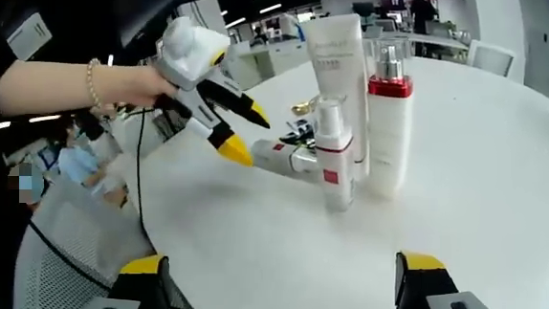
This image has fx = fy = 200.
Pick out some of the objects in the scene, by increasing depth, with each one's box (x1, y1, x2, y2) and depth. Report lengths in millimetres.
white bottle with red collar: [367, 40, 413, 199], 136 mm
white squeeze tube: [300, 14, 369, 181], 157 mm
white squeeze tube: [315, 99, 354, 211], 160 mm
white office chair: [363, 26, 384, 39], 1612 mm
white office chair: [376, 19, 397, 32], 2674 mm

